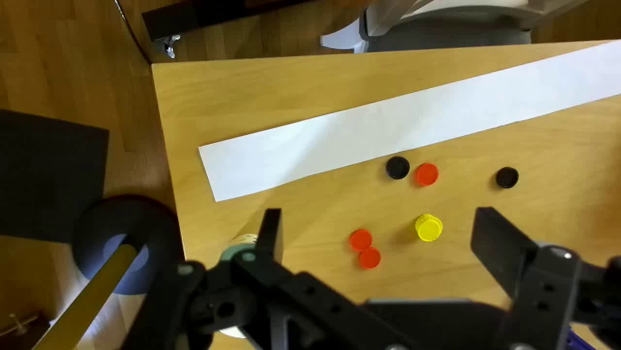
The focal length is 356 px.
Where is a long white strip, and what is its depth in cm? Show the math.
Position in the image: (378, 126)
Edges: (409, 93), (422, 146)
Apparent size = sqrt((422 - 409)^2 + (146 - 93)^2) = 55 px
Physical size ≈ 7.4 cm
Depth = focal length * physical size / apparent size = 356 * 7.4 / 55 = 47.9 cm
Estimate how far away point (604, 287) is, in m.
0.11
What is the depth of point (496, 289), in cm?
56.6
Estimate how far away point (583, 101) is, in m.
0.51
